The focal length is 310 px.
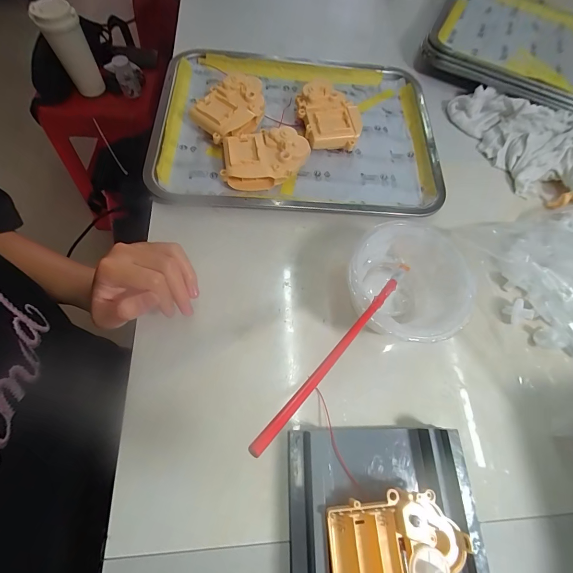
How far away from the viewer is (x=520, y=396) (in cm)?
30.2

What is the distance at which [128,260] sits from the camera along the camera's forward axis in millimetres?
254

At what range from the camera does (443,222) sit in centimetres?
35.1

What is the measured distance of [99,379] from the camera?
44.2 centimetres

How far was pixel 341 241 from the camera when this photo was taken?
338 mm

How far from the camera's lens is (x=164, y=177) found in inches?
14.02

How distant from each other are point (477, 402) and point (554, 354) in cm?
10.8

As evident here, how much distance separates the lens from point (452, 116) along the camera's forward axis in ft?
1.457

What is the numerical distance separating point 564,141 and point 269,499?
54.4 cm

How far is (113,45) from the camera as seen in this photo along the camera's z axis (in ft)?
3.033

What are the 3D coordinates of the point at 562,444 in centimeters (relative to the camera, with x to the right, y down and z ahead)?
(25.4, 14.5, 28.3)

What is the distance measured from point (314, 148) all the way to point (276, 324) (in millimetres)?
229

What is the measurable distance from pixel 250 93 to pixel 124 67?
62.3 centimetres

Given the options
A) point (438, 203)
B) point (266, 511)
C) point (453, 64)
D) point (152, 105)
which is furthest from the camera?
point (152, 105)

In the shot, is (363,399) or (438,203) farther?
(438,203)

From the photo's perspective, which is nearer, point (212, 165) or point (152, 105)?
point (212, 165)

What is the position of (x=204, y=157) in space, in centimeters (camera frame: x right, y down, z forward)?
(-10.1, -16.0, 38.0)

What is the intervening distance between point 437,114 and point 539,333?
331 millimetres

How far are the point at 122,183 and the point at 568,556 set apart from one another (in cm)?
84.7

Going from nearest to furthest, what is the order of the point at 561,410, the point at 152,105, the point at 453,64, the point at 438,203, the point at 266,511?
the point at 266,511 < the point at 561,410 < the point at 438,203 < the point at 453,64 < the point at 152,105

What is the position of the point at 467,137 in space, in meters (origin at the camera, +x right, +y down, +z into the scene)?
(0.257, -0.211, 0.435)

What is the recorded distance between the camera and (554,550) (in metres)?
0.258

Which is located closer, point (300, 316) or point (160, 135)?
point (300, 316)
